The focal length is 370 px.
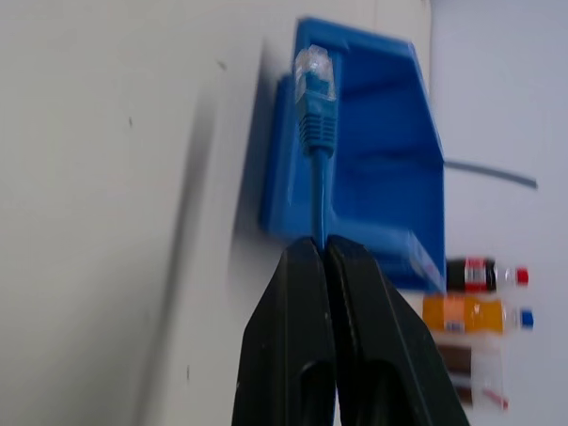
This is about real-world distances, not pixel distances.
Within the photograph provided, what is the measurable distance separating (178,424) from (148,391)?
0.082ft

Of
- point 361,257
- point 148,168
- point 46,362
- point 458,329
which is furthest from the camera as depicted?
point 458,329

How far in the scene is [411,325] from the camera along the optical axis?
6.3cm

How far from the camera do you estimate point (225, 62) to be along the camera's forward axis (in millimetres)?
202

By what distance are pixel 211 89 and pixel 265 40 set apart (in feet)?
0.234

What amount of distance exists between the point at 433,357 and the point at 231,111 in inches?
6.82

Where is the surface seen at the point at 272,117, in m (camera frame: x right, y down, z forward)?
(-0.008, -0.062, 0.239)

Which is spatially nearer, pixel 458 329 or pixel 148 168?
pixel 148 168

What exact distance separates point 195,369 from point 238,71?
16.0 cm

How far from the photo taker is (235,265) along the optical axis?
7.79 inches

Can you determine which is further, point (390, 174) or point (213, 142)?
point (390, 174)

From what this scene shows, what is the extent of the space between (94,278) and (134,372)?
0.136ft

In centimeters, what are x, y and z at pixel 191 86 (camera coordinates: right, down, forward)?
(-4.5, -6.1, 17.8)

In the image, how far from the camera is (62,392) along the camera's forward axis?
0.116m

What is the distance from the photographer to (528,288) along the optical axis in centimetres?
59.9

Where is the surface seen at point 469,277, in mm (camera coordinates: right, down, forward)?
(302, 106, 601)

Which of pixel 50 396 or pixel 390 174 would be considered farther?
pixel 390 174

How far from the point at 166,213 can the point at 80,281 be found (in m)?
0.047

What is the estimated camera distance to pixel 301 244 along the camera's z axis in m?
0.083

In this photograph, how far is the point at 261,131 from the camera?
22.9 centimetres

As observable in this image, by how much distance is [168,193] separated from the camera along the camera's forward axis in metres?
0.161

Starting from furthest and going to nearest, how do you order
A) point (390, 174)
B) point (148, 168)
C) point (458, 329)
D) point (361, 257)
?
point (458, 329) → point (390, 174) → point (148, 168) → point (361, 257)

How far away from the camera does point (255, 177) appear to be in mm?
218
